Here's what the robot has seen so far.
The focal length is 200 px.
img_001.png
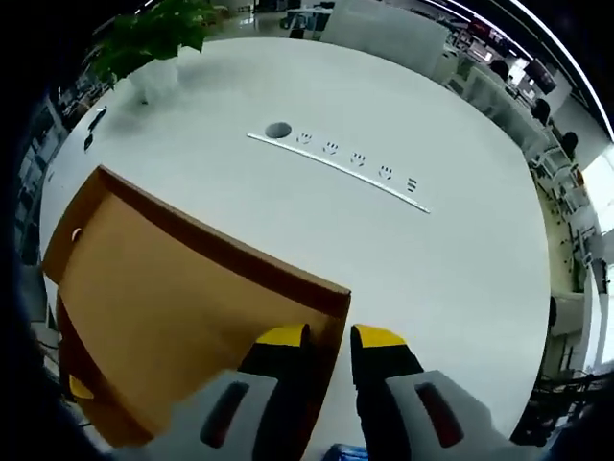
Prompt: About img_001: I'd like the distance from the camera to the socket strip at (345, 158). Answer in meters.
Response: 0.27 meters

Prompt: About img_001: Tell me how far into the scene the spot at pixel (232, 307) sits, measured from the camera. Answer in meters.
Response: 0.12 meters

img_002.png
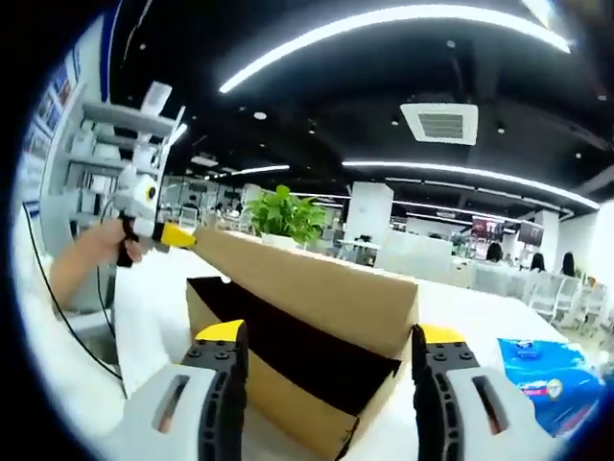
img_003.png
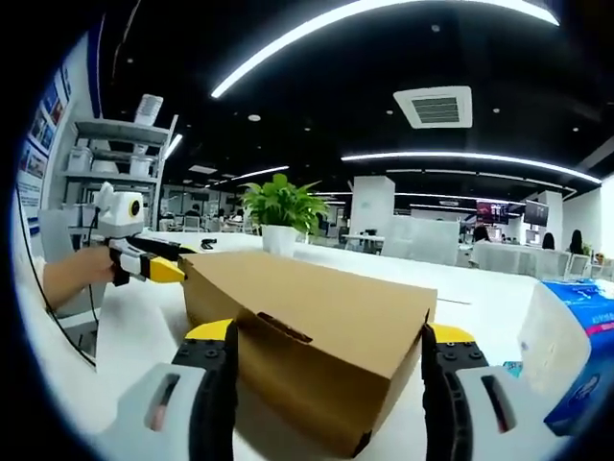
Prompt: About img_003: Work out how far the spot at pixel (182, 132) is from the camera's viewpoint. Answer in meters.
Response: 3.03 meters

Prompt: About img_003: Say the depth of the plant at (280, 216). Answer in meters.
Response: 0.77 meters

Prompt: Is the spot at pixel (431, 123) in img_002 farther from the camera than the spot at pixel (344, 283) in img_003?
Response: Yes

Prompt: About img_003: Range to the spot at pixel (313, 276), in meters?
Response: 0.20 meters

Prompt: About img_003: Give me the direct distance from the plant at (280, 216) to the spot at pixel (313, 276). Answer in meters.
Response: 0.60 meters

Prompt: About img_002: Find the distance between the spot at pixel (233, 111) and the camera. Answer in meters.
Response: 2.78 meters

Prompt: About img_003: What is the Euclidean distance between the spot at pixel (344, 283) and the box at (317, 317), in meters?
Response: 0.08 meters

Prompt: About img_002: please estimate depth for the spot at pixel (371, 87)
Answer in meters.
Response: 1.91 meters

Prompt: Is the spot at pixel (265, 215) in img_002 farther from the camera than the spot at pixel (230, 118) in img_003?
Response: No

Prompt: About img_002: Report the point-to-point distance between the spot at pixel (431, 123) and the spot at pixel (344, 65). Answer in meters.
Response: 1.28 meters

